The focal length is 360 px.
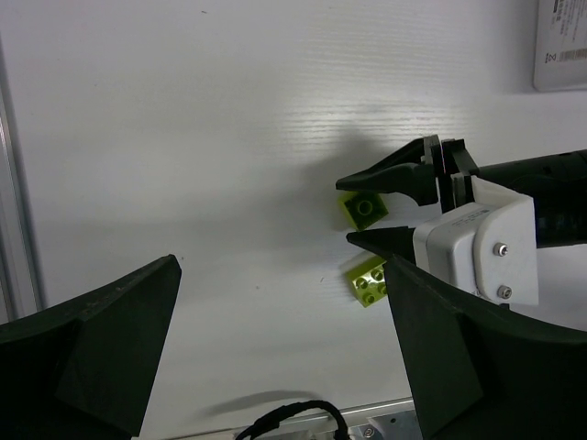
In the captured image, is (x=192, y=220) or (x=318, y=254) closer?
(x=192, y=220)

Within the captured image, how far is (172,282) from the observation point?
0.145 m

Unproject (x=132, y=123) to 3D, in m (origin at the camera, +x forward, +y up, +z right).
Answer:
(0.277, 0.075, -0.128)

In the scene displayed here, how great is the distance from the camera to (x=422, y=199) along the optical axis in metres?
0.206

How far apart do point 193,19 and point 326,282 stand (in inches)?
9.69

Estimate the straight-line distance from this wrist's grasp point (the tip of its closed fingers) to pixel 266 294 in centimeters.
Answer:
18.6

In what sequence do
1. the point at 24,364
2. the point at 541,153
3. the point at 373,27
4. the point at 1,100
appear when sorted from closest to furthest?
the point at 24,364 < the point at 1,100 < the point at 373,27 < the point at 541,153

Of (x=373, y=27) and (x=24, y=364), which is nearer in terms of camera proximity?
(x=24, y=364)

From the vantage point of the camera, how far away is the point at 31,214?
0.275m

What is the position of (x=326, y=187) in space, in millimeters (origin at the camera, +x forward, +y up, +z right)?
(319, 29, 26)

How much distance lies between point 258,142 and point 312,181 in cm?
5.8

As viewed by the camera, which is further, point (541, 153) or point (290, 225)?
point (541, 153)

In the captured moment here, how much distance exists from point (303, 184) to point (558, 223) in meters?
0.185

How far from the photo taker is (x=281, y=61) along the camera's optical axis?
0.291 meters

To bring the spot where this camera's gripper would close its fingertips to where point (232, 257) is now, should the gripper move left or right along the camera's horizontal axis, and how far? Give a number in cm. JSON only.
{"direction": "left", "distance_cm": 5.0}

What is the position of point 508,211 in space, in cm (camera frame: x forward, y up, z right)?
(14.3, 0.4, 8.5)

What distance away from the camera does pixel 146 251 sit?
29.8 cm

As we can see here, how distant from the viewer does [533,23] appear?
0.329 meters

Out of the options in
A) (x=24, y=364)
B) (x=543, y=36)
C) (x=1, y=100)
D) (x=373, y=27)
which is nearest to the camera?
(x=24, y=364)

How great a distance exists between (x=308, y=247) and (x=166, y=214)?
0.126 m

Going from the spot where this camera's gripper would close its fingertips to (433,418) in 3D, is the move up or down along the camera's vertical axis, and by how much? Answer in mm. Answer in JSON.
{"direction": "down", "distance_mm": 37}

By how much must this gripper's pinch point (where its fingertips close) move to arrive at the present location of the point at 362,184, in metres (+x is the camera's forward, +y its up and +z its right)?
(0.121, 0.045, 0.056)

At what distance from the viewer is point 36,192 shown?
27.3 centimetres

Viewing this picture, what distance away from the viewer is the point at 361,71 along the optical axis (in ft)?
1.003

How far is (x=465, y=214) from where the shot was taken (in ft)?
0.536

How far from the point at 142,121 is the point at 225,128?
63 mm

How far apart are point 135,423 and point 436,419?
9.0 centimetres
